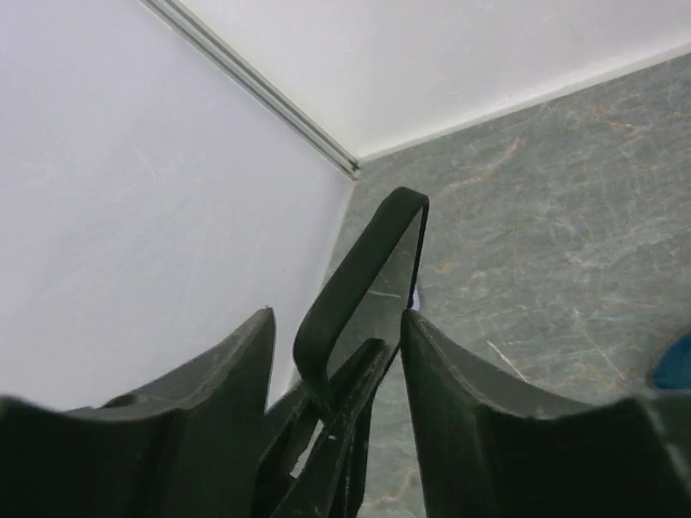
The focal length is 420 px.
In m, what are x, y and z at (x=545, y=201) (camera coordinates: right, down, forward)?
(0.256, -0.075, 0.533)

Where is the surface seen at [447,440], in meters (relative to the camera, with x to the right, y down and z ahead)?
(0.021, 0.036, 0.084)

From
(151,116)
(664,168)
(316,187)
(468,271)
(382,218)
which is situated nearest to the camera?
(382,218)

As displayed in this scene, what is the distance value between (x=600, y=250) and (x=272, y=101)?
61.6cm

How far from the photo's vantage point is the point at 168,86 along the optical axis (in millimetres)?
690

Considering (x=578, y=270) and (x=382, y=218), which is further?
(x=578, y=270)

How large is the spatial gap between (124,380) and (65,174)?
0.30m

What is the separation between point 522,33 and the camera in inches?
22.29

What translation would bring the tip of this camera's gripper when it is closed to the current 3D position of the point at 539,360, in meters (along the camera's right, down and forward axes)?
(0.210, 0.087, 0.298)

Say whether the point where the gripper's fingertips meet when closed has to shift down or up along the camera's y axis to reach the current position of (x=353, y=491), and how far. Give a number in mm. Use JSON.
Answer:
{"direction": "down", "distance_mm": 80}

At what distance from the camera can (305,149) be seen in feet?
2.88

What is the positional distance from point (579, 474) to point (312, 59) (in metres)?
0.77

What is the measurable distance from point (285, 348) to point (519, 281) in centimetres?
44.7

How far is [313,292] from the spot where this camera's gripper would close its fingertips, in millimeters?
697

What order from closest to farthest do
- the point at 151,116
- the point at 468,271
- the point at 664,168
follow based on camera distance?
the point at 664,168 → the point at 468,271 → the point at 151,116

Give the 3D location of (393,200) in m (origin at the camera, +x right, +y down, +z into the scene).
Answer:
(0.017, -0.020, 0.144)

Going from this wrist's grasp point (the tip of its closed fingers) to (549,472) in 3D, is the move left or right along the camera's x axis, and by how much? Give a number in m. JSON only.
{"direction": "right", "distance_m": 0.027}

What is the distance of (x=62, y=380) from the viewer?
558 millimetres

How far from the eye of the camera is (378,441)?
0.54 m

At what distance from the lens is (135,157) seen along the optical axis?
64.5 cm

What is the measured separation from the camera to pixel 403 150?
0.80 metres

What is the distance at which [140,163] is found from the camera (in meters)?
0.65

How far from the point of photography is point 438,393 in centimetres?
9.0

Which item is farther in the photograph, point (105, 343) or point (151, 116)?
point (151, 116)

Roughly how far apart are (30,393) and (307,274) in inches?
18.85

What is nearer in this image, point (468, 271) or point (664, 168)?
point (664, 168)

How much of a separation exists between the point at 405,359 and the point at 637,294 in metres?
0.39
